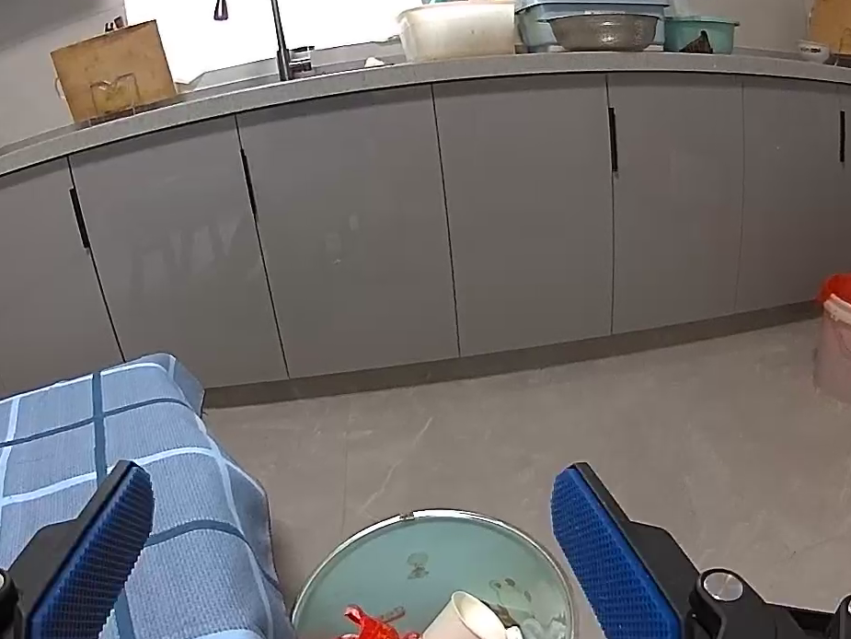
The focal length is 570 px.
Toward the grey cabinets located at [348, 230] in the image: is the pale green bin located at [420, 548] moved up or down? up
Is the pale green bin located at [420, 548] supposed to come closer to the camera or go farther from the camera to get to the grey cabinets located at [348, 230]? farther
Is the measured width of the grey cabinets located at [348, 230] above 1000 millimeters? no
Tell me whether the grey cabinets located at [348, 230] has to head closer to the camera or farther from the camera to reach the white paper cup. closer
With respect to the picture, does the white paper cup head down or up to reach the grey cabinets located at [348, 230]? up
